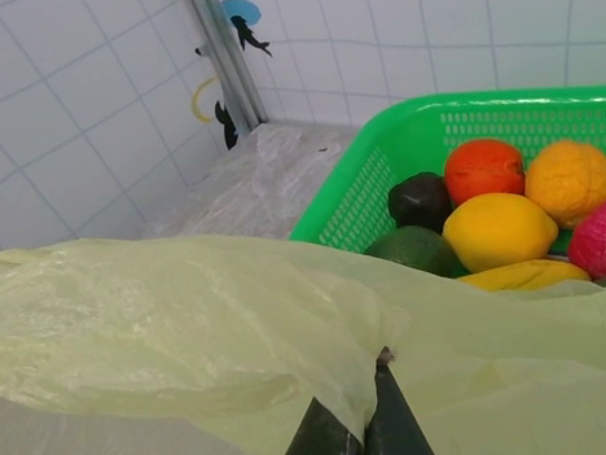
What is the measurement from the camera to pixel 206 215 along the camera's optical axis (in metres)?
0.647

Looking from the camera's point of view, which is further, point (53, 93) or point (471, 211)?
point (53, 93)

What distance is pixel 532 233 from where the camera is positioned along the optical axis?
1.234 ft

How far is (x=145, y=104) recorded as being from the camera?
71.1 cm

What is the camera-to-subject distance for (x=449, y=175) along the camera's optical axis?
44.8 cm

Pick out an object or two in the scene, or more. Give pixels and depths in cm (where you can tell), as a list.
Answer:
- lemon [499,230]: 38.1 cm
- plastic bag [163,327]

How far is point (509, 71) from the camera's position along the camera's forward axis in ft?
1.709

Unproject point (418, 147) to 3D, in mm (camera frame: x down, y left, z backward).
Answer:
(-81, -117, -502)

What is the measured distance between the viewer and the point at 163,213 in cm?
68.4

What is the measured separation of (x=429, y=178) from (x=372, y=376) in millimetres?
396

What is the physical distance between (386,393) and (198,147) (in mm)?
754

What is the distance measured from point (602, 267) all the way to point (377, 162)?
8.47 inches

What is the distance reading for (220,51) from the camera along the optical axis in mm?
754

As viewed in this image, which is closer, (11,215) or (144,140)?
(11,215)

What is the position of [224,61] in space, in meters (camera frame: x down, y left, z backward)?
(-0.251, 0.118, -0.765)

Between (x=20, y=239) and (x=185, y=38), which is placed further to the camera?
(x=185, y=38)

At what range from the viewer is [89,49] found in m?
0.641

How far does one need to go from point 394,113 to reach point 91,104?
1.304ft
